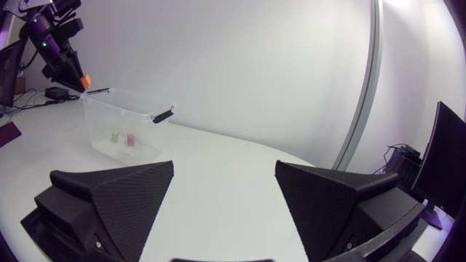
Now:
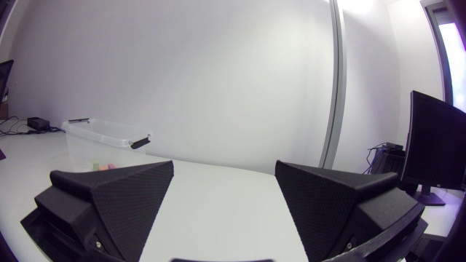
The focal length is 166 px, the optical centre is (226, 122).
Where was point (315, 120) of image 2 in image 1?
[342, 106]
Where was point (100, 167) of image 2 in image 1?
[119, 137]
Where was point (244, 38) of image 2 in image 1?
[278, 11]
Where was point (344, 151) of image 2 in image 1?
[364, 143]
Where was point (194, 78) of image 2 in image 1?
[222, 48]
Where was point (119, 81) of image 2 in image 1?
[143, 48]
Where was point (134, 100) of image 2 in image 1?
[158, 68]
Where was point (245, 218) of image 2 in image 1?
[261, 201]
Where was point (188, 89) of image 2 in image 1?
[215, 59]
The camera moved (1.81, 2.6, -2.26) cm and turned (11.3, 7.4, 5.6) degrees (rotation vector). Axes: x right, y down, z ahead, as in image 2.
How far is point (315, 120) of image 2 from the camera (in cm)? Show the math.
Same point in image 1: (342, 106)
Lens distortion: too large to triangulate
Depth ≈ 86.8 cm
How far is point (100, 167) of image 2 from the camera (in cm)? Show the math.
Same point in image 1: (119, 137)
Lens distortion: too large to triangulate
Depth ≈ 34.9 cm
